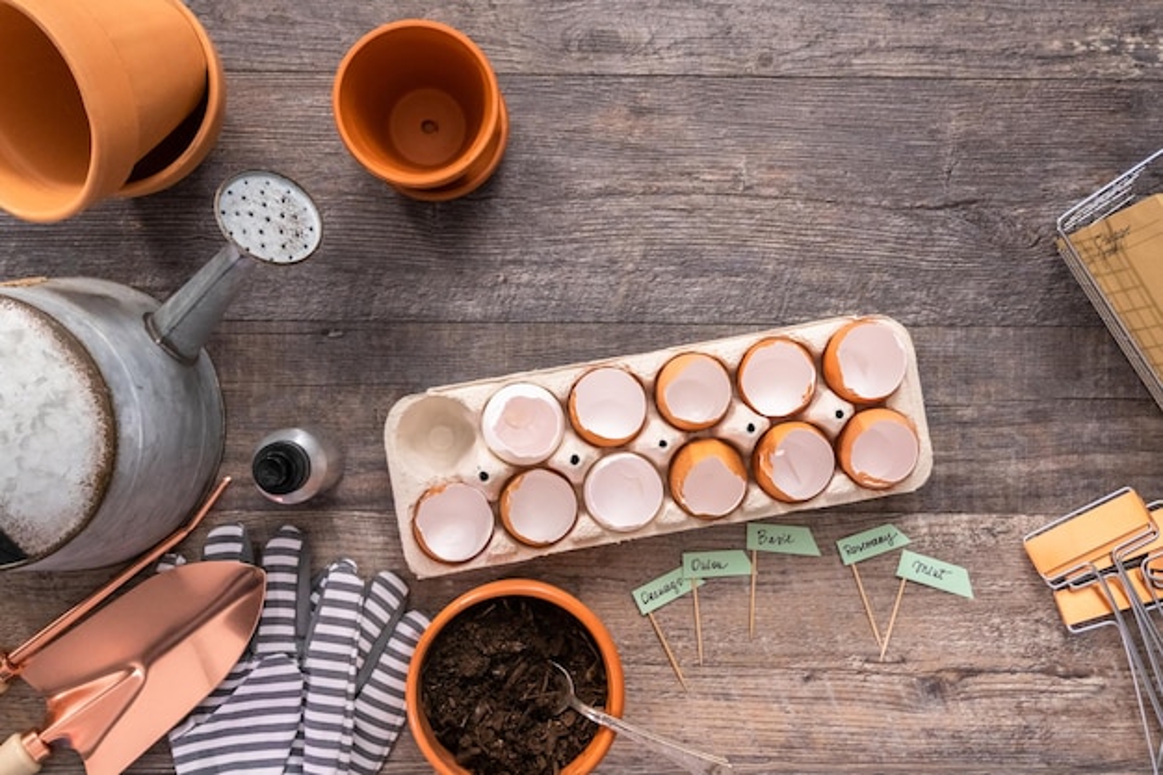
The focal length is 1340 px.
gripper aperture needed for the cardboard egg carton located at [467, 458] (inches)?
3.9 in
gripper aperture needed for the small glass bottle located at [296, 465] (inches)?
1.6 in
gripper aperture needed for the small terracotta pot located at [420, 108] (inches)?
4.0 in
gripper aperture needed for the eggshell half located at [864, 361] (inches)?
1.7 in
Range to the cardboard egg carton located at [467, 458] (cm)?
72.9 cm
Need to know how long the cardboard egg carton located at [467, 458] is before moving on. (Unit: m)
0.294 m
